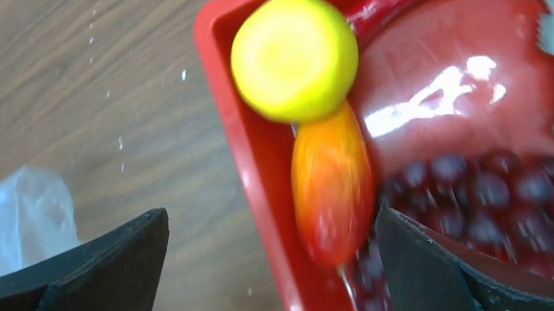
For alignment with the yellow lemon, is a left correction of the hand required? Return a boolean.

false

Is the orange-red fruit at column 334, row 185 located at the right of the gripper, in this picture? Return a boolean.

true

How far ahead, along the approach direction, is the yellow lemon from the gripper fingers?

approximately 9.6 cm

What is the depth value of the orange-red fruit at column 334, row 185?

approximately 22.3 cm

